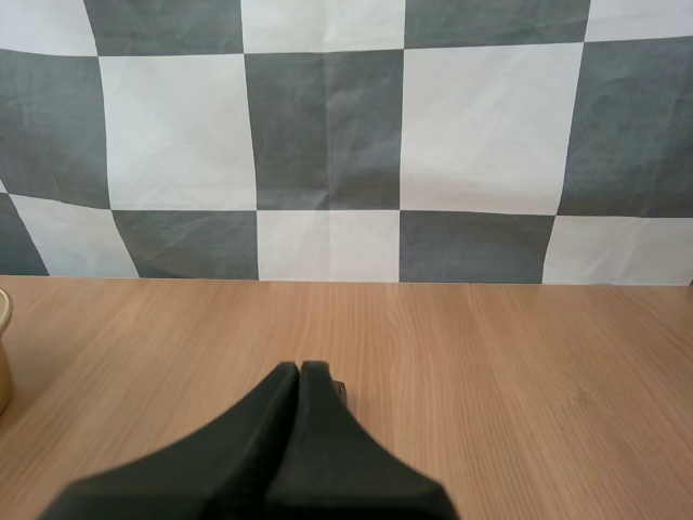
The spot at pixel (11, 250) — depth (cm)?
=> 55 cm.
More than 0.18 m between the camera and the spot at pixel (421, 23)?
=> Yep.
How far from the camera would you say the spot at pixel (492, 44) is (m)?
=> 0.38 m.
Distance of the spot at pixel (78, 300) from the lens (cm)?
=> 44 cm.
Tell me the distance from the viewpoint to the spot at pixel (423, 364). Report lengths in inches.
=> 14 in.
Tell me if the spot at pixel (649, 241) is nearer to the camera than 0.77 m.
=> Yep.
